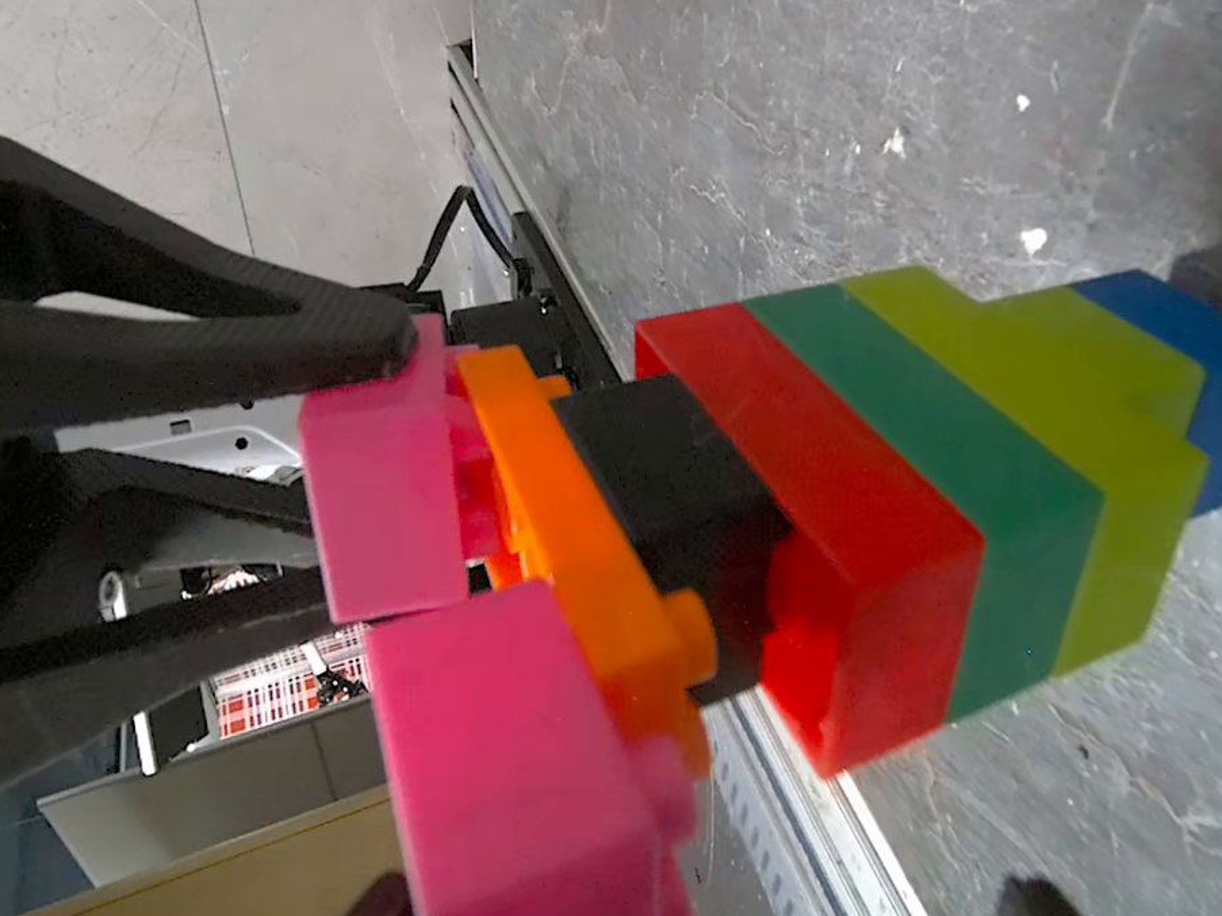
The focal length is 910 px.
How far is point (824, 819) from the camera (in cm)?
36.8
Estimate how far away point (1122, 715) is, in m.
0.21
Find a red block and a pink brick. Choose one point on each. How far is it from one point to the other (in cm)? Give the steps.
Red block: at (869, 708), depth ≈ 12.7 cm
Pink brick: at (544, 820), depth ≈ 9.0 cm
Gap in the image plane ≈ 3.8 cm
Depth gap = 12.7 - 9.0 = 3.7 cm
Distance = sqrt(gap in the image plane^2 + depth gap^2) = sqrt(3.8^2 + 3.7^2) = 5.3 cm
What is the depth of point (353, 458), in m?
0.13
